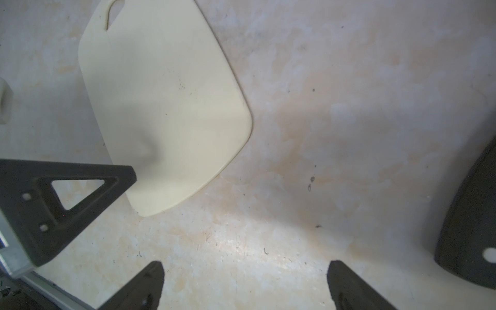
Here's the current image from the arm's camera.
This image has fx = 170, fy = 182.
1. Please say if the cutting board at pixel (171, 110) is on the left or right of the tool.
Left.
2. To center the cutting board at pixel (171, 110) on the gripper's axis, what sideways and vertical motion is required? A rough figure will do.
Left 3 in / up 2 in.
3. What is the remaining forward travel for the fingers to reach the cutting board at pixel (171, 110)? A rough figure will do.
5 in.
